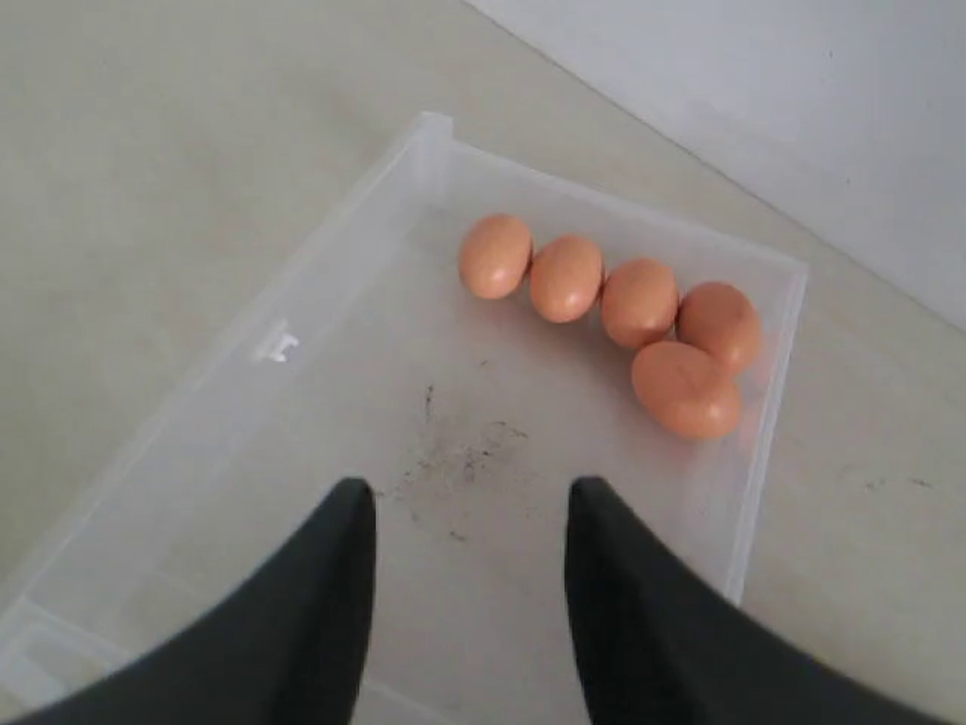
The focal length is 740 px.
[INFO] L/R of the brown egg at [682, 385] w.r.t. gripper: Right
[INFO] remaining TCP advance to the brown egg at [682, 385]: 0.233 m
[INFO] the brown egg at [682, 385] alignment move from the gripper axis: Right 0.103 m, down 0.083 m
